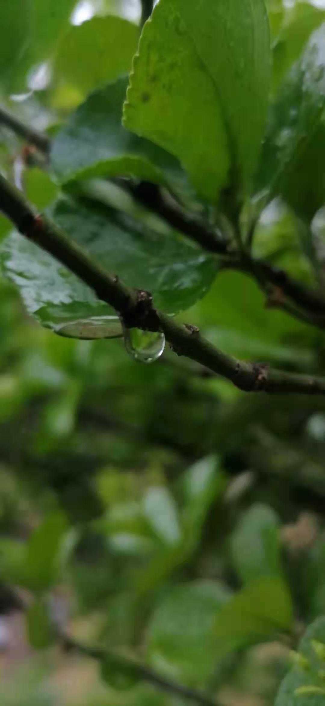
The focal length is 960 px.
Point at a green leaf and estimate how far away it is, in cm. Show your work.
Location: (109, 145)
Opposite edges: (63, 127), (184, 176)
Span in the image = sqrt((184 - 63)^2 + (176 - 127)^2) = 131 px
True span ≈ 2.3 cm
Depth = focal length * true span / span in the image = 960 * 2.3 / 131 = 16.9 cm
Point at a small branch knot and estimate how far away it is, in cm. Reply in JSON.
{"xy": [142, 313], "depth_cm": 10.6}
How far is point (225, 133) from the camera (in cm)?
14.3
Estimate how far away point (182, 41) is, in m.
0.125
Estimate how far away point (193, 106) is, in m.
0.136
